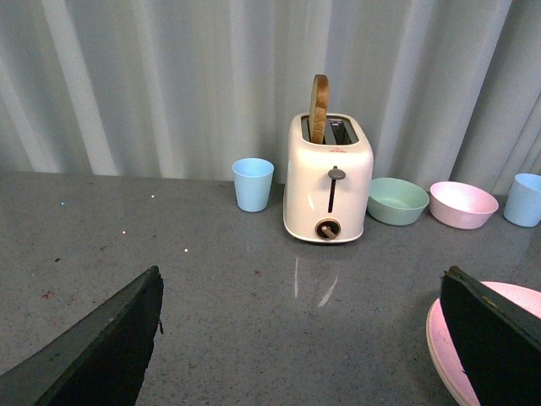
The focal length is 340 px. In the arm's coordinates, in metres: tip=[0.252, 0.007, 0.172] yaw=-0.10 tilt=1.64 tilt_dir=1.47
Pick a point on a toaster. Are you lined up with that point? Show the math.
Toaster: at (330, 173)
Where the gripper would land, going straight down: below the picture
Gap right in the picture ~ 0.079 m
Gap up in the picture ~ 0.362 m
Picture right, in the arm's axes = (cos(yaw), sin(yaw)) = (cos(-0.10), sin(-0.10)) = (0.995, -0.100)
Picture up, in the arm's axes = (-sin(yaw), cos(yaw)) = (0.100, 0.995)
Move = gap right * picture right + gap up * picture up = 0.079 * (0.995, -0.100) + 0.362 * (0.100, 0.995) = (0.115, 0.352) m
Goal = tip + move = (0.252, 0.007) + (0.115, 0.352) = (0.367, 0.359) m
Length of the move = sqrt(0.115**2 + 0.352**2) = 0.370 m
Lined up (within 0.02 m)? 0.370 >= 0.02, so no
